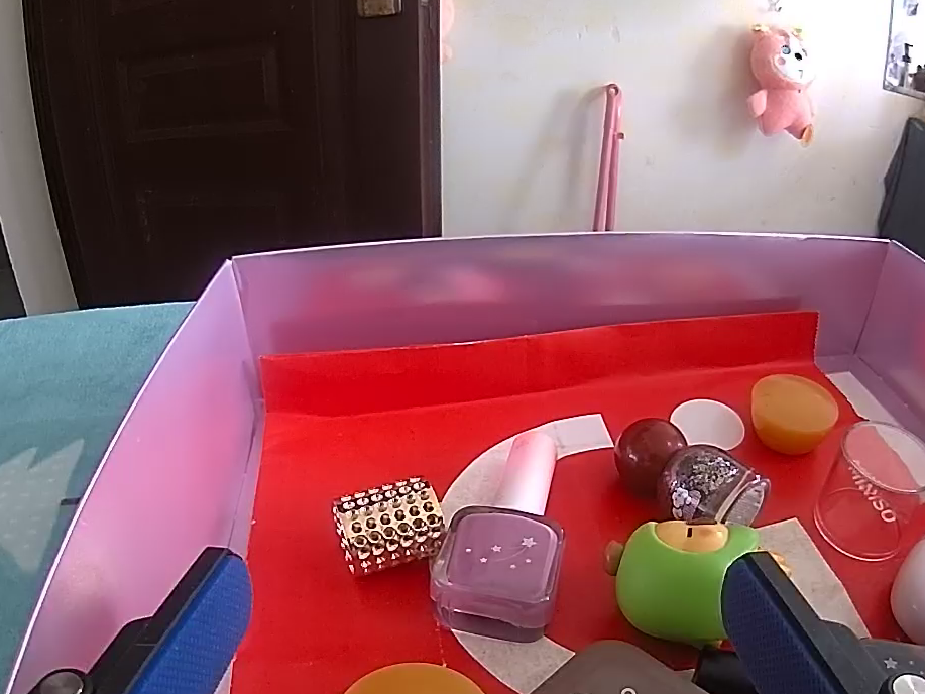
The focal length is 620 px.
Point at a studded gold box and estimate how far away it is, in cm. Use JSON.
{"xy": [389, 526], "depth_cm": 17.9}
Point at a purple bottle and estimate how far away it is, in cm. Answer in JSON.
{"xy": [496, 567], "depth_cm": 16.8}
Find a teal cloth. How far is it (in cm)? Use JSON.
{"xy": [76, 371], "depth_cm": 28.7}
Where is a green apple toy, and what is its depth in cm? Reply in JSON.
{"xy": [670, 567], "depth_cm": 15.1}
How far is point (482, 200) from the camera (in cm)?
121.3
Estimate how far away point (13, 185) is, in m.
1.031
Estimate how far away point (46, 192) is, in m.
1.041
